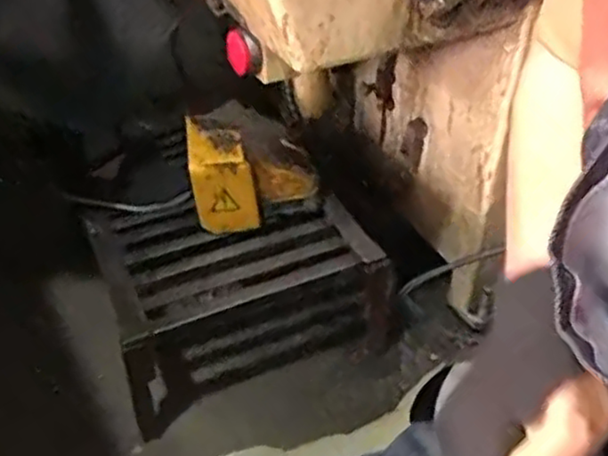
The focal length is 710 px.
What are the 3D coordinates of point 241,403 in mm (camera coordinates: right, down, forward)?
(-117, 331, 1331)

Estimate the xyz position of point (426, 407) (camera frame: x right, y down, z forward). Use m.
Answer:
(0.101, 0.148, 0.584)

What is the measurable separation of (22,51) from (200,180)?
360 millimetres

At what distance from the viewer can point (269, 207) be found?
126.8cm

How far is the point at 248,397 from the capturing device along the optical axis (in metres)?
1.34

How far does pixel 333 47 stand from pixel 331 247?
1.460 feet

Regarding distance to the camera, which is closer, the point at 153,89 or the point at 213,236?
the point at 213,236

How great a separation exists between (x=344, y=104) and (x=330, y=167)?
0.13 metres

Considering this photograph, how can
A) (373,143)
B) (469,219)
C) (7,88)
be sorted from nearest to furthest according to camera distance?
(7,88) < (469,219) < (373,143)

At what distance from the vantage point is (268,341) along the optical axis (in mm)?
1396

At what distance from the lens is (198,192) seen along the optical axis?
1.17 metres

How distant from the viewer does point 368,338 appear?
1.39m

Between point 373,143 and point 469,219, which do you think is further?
point 373,143

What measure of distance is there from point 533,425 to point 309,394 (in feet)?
3.61

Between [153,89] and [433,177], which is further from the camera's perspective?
[153,89]

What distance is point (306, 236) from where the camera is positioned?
4.204 feet

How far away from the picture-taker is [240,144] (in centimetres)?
118.6

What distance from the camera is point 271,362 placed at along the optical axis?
1.37 metres

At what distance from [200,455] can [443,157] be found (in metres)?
0.70

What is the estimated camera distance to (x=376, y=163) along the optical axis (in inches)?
56.44

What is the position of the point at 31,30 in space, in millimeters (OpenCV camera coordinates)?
(-448, -324, 1163)

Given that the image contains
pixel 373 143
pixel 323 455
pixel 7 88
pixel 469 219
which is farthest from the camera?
pixel 373 143

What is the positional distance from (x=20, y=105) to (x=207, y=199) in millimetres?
366
